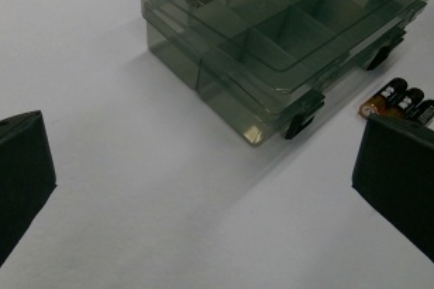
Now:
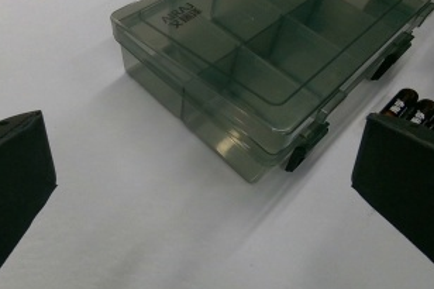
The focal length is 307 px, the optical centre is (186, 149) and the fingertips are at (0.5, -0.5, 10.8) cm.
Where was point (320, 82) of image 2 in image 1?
[317, 57]
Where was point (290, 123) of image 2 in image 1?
[291, 85]
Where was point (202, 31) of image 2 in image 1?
[219, 13]
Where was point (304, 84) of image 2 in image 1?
[303, 58]
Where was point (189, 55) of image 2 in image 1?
[208, 31]
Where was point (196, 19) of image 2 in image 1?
[214, 2]
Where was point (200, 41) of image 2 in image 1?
[218, 21]
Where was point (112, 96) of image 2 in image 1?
[134, 70]
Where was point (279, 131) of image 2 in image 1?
[280, 90]
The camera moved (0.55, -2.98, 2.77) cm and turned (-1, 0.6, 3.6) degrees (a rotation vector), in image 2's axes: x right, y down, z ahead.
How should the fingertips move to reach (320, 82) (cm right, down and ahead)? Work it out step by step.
Match in image 1: (317, 57)
Lens distortion: small
With the camera's turn undone = (317, 57) rotated by (1, -0.6, -3.6) degrees = (308, 44)
Shift in y = 44 − 82 = -38 px
Pixels from centre = 44 − 149 = -105 px
Depth = (focal length × move down − pixels from centre × move ahead) / shift = (307 × (-2.98) − (-105) × 2.77) / (-38) = (-914.86 − (-290.85)) / (-38) = -624.01 / (-38) = 16.4 cm
Right of the camera = (x − centre x) × depth / focal length = (320 − 186) × 16.4 / 307 = 7.2 cm
Down from the camera = (y − centre y) × depth / focal length = (82 − 149) × 16.4 / 307 = -3.6 cm
Offset = (right, down, depth) − fingertips = (7.2, -3.6, 16.4) − (0.5, -0.5, 10.8) = (6.7, -3.1, 5.6) cm
Would the fingertips close on that exact spot? no
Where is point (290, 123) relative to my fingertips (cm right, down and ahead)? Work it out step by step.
Match in image 1: (291, 85)
Lens distortion: small
With the camera's turn undone = (291, 85) rotated by (1, -0.6, -3.6) degrees = (283, 73)
Shift in y = 73 − 123 = -50 px
Pixels from centre = 73 − 149 = -76 px
Depth = (focal length × move down − pixels from centre × move ahead) / shift = (307 × (-2.98) − (-76) × 2.77) / (-50) = (-914.86 − (-210.52)) / (-50) = -704.34 / (-50) = 14.1 cm
Right of the camera = (x − centre x) × depth / focal length = (290 − 186) × 14.1 / 307 = 4.8 cm
Down from the camera = (y − centre y) × depth / focal length = (123 − 149) × 14.1 / 307 = -1.2 cm
Offset = (right, down, depth) − fingertips = (4.8, -1.2, 14.1) − (0.5, -0.5, 10.8) = (4.3, -0.7, 3.3) cm
Would the fingertips close on that exact spot? no
